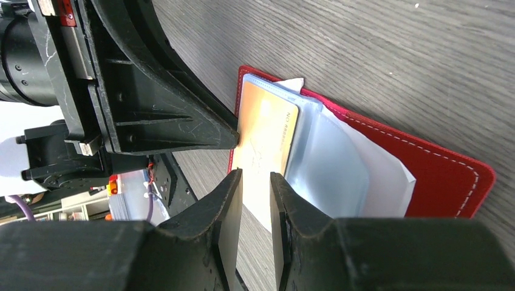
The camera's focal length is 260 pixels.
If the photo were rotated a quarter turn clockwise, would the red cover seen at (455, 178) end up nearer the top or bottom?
bottom

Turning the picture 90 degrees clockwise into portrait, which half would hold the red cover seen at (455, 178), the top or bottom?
bottom

